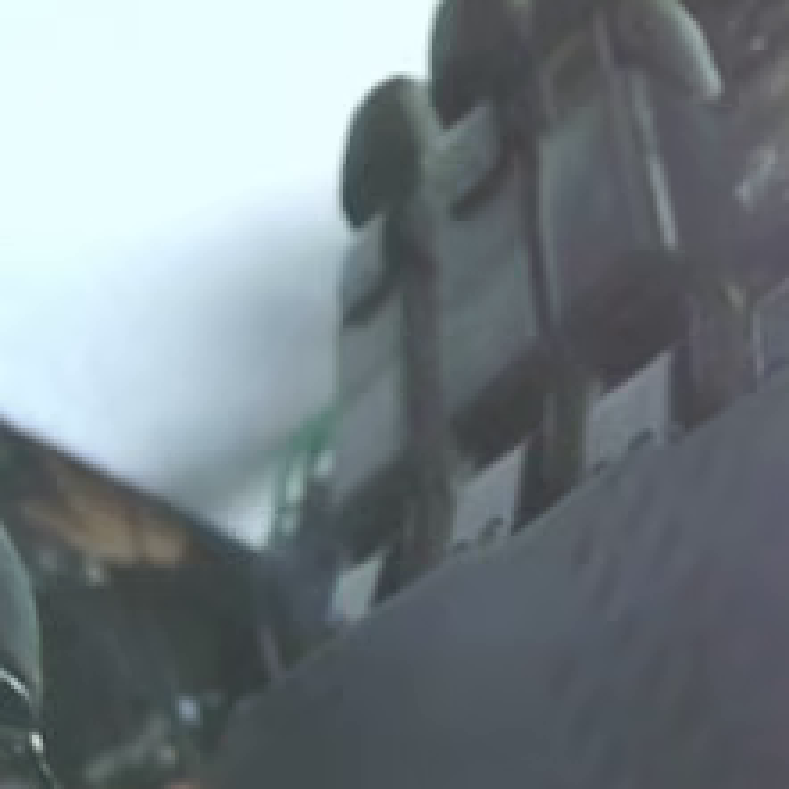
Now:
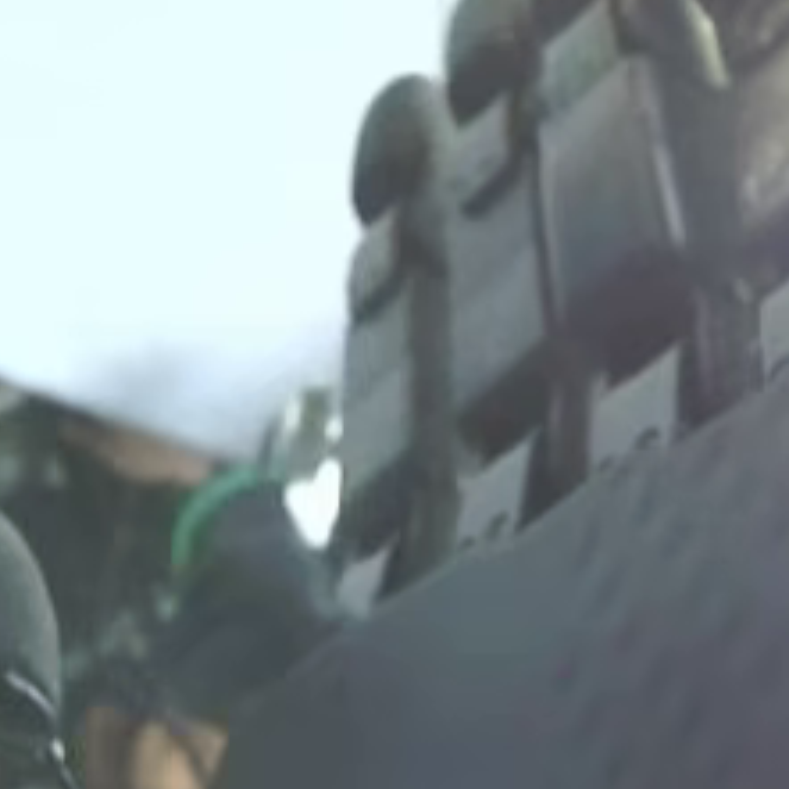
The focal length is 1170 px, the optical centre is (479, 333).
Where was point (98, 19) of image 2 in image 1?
[240, 124]
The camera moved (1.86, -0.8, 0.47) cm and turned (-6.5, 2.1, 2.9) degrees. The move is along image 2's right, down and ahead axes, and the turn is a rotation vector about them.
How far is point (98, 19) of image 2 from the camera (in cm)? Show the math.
Match in image 1: (240, 124)
Lens distortion: small
With the camera's turn undone = (240, 124) rotated by (6.5, -2.1, -2.9) degrees = (174, -5)
Disparity in x = 174 - 98 = 76 px
Pixels from centre = 174 - 479 = -305 px
Depth = (focal length * move right - pixels from centre * move ahead) / disparity = (1170 * 1.86 - (-305) * 0.47) / 76 = (2176.2 - (-143.35)) / 76 = 2319.55 / 76 = 30.5 cm
